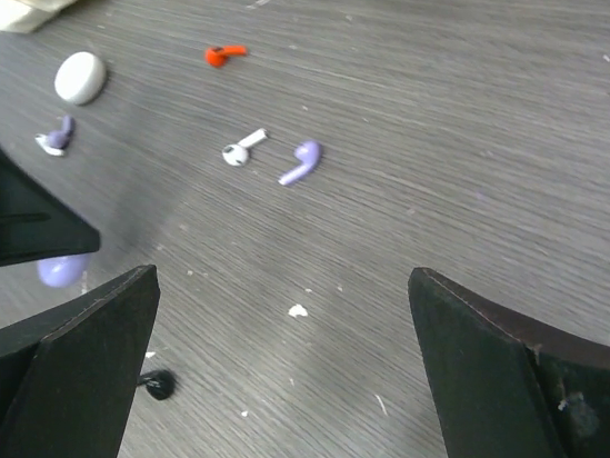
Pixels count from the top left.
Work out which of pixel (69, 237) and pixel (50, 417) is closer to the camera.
pixel (50, 417)

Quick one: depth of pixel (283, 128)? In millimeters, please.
287 millimeters

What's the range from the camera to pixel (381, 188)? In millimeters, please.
246 millimeters

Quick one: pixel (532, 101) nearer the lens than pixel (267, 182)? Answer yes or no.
yes

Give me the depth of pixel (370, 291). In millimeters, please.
231 millimeters

